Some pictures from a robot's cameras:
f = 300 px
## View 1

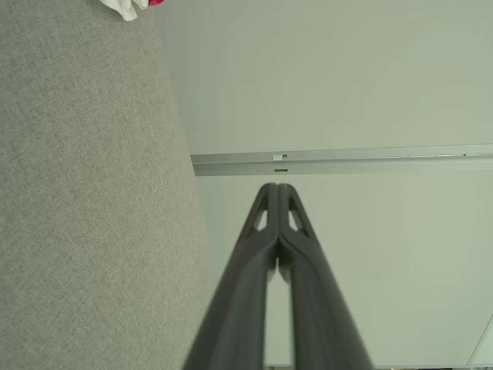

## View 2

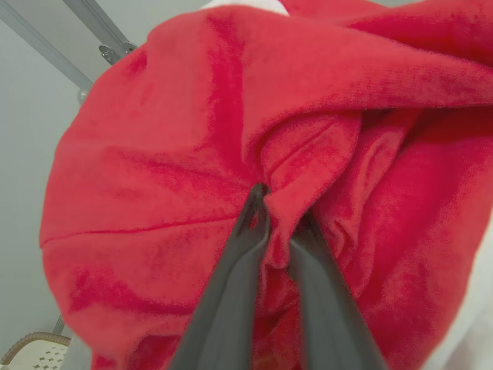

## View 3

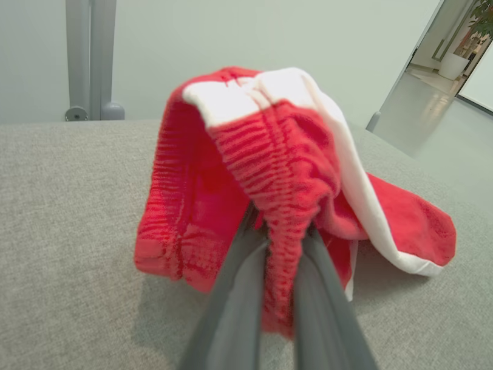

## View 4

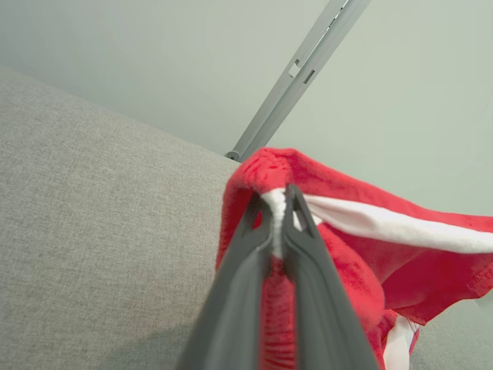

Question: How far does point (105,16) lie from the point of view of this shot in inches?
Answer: About 20 in.

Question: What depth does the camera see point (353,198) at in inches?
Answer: About 5 in.

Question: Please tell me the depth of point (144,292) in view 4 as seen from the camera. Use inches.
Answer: About 8 in.

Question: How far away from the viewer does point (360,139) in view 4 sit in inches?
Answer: About 30 in.

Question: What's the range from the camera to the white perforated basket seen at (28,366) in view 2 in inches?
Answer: About 19 in.

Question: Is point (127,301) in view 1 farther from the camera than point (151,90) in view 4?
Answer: No.

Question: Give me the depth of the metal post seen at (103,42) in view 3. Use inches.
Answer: About 20 in.

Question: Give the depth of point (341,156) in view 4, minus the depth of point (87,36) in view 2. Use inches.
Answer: 10 in.

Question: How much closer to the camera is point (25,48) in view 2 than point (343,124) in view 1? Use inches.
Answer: 9 in.

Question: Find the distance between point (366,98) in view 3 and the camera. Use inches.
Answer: About 40 in.

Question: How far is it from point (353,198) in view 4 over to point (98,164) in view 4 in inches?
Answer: About 9 in.

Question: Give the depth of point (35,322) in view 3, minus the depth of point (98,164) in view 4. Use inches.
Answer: -5 in.

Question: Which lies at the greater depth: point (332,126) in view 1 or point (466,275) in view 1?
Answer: Point (466,275) in view 1.

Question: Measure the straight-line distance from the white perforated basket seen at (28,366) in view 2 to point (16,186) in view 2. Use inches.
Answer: About 12 in.

